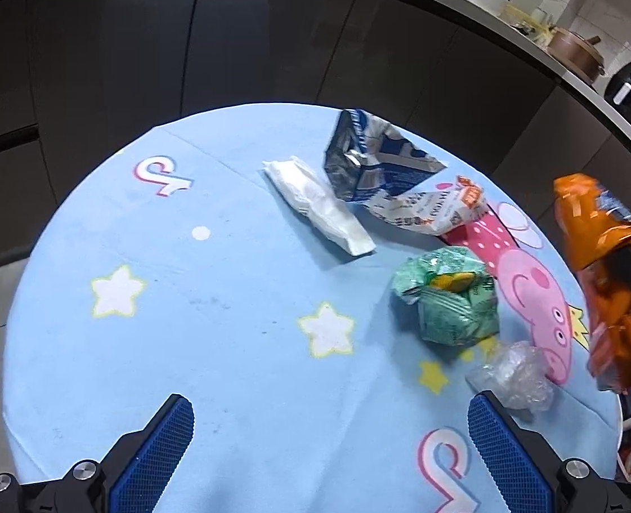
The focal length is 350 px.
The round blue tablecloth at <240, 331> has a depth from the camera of 0.20 m.
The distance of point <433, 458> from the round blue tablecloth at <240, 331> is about 0.14 m.
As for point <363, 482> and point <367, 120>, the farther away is point <367, 120>.
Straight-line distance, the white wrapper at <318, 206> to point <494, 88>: 1.12 m.
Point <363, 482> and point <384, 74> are 0.93 m apart.
